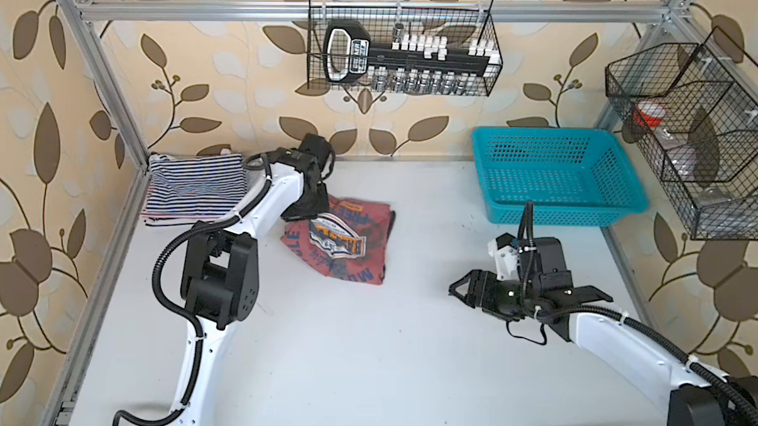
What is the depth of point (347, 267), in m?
0.965
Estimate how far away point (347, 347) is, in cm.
91.5
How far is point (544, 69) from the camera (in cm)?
106.0
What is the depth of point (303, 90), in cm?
109.9
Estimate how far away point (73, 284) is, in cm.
97.2
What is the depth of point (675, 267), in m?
0.942
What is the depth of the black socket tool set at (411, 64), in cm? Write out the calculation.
Opposite edges: (409, 94), (413, 33)
Actual size ≈ 11.7 cm
Size in pixels = √((413 − 409)² + (94 − 33)²) = 61 px
Focal length ≈ 460 px
Distance = focal length × actual size / size in pixels = 460 × 11.7 / 61 = 88.2 cm
